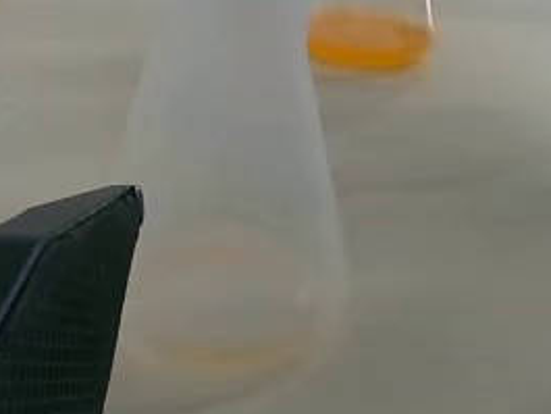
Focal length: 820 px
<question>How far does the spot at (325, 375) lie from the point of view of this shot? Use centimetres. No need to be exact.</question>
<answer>24 centimetres</answer>
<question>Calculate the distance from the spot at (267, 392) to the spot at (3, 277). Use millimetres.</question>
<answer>167 millimetres</answer>
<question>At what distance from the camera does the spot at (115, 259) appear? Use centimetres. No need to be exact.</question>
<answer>10 centimetres</answer>
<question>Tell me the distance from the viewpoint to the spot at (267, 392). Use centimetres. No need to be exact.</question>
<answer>23 centimetres</answer>
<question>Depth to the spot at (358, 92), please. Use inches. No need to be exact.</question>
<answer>17 inches</answer>
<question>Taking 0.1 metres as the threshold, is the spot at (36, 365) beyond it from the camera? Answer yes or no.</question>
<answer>no</answer>
